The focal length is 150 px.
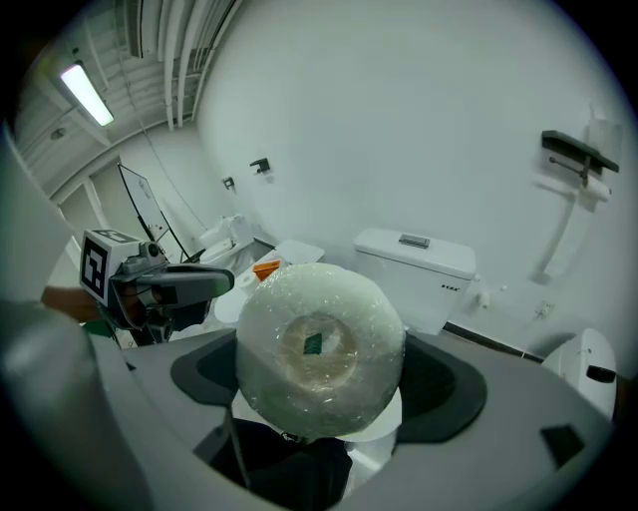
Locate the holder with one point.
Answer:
(575, 153)

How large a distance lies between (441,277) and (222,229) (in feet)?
8.759

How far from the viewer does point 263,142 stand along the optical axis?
987 millimetres

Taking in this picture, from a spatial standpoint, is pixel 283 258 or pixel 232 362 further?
pixel 283 258

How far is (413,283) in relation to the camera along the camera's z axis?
1.312ft

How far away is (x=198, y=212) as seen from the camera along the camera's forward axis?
7.726ft

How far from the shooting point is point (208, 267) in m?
0.156

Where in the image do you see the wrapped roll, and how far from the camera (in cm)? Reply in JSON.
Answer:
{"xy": [319, 349], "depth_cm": 8.4}

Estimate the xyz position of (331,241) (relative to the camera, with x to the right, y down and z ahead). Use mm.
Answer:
(90, -105, 1111)

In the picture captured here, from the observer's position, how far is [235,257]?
1584mm

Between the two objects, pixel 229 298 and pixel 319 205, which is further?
pixel 319 205

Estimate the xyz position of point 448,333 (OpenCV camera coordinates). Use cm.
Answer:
(82.1, 50.1, 72.4)

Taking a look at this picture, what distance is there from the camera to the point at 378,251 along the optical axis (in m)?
0.426

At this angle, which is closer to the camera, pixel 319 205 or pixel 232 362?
pixel 232 362

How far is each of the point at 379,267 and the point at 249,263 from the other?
164.4cm

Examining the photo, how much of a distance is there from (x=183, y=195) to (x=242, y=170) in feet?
5.694

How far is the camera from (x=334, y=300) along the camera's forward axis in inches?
3.35

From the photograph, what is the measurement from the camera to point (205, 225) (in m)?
2.499

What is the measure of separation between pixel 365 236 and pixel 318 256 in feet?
1.305
